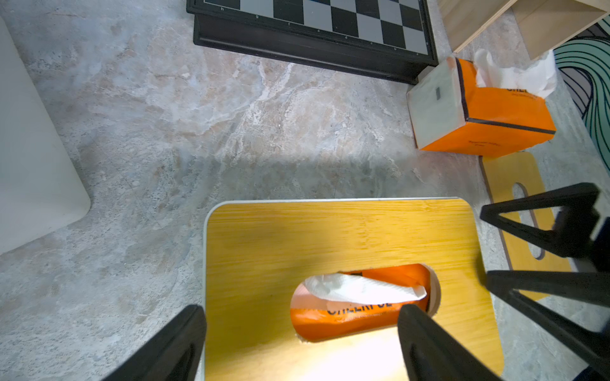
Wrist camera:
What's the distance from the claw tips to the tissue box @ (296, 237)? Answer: 5.9 cm
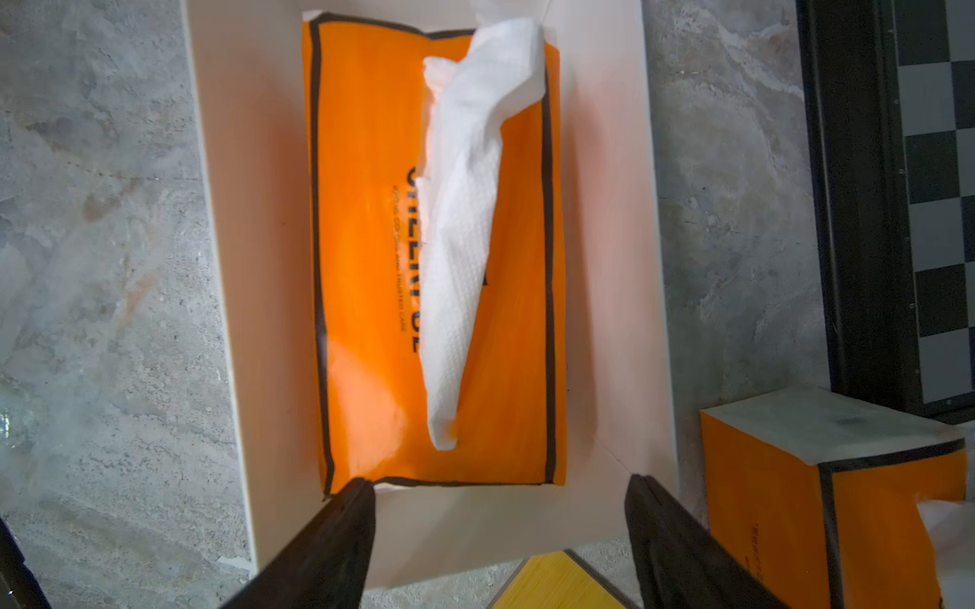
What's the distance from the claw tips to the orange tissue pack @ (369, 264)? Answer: 8.2 cm
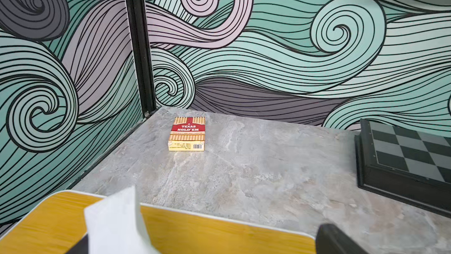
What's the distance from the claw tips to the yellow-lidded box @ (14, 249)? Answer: 12.8 cm
